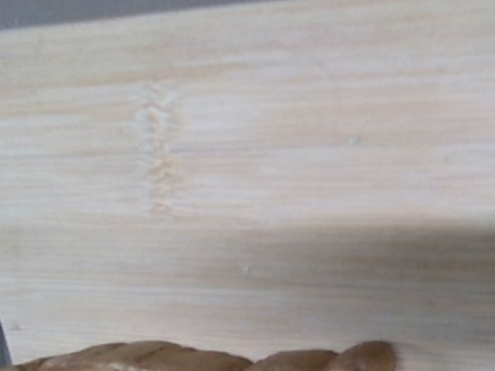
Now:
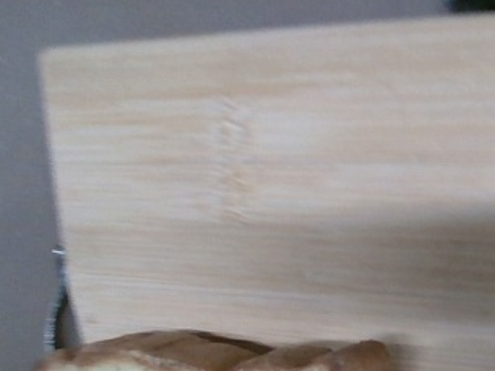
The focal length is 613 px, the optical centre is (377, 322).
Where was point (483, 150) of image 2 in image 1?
[422, 129]
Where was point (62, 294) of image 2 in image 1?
out of view
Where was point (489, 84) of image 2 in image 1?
[426, 59]
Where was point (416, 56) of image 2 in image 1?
[349, 31]
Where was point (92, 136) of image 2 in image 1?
[12, 128]
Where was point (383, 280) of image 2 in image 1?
[323, 272]
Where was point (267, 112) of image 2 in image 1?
[195, 97]
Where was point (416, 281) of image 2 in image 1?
[358, 272]
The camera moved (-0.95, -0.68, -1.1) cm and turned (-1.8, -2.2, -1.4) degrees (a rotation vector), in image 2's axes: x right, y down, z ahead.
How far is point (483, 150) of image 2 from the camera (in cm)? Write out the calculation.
Match in image 1: (422, 129)
Lens distortion: small
Without the rotation = (422, 129) rotated by (1.8, 2.2, 1.4) degrees = (451, 108)
Disparity in y = 108 − 150 = -42 px
Pixels from centre = 108 − 322 = -214 px
Depth = (focal length × move down − pixels from centre × move ahead) ÷ disparity = (613 × (-0.68) − (-214) × (-1.1)) ÷ (-42) = (-416.84 − 235.4) ÷ (-42) = -652.24 ÷ (-42) = 15.5 cm
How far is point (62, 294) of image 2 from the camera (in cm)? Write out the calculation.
Match in image 1: out of view, so can't triangulate
Estimated depth ≈ 22.6 cm
